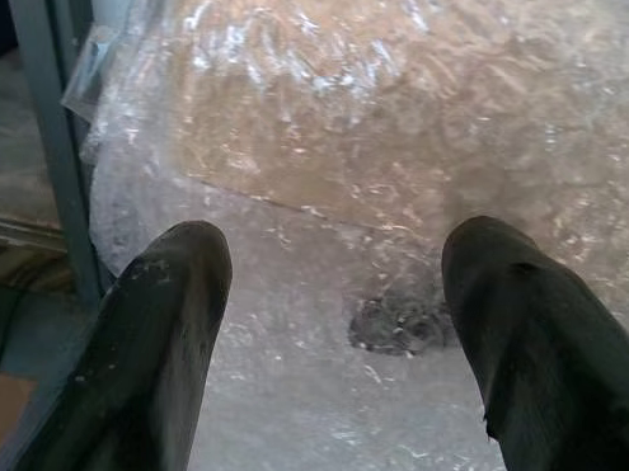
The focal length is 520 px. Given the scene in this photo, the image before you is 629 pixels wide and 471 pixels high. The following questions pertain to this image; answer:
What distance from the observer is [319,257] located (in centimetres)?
12.4

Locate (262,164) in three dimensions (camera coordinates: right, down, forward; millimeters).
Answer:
(-12, -16, 116)

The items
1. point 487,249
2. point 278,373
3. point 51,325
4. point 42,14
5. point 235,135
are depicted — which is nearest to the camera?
point 487,249

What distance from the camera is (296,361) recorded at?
0.493 ft

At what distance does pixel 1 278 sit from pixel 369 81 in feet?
3.20

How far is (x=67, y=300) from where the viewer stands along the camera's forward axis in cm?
89.9

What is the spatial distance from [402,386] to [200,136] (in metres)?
0.09

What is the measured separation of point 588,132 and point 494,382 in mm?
52

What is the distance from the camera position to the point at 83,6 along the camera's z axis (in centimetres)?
63.6

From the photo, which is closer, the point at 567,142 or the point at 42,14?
the point at 567,142

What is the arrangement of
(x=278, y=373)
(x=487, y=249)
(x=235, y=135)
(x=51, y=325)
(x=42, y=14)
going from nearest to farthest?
(x=487, y=249), (x=235, y=135), (x=278, y=373), (x=42, y=14), (x=51, y=325)

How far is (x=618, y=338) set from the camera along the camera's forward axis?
2.57 inches

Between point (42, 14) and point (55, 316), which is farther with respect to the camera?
point (55, 316)

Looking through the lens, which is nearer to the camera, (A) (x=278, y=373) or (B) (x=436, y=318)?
(B) (x=436, y=318)

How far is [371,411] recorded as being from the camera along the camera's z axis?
15.7 centimetres

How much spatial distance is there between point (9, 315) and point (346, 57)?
92.7cm

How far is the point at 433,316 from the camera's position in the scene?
12.8cm

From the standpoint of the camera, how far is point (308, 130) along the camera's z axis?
0.354ft

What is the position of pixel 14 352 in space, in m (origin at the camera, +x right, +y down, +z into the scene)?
(-0.491, 0.191, 0.839)

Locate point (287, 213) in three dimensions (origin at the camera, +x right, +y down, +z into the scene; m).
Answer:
(-0.006, -0.005, 0.120)

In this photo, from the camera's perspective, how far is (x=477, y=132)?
0.10 m

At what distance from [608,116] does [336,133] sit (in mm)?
52
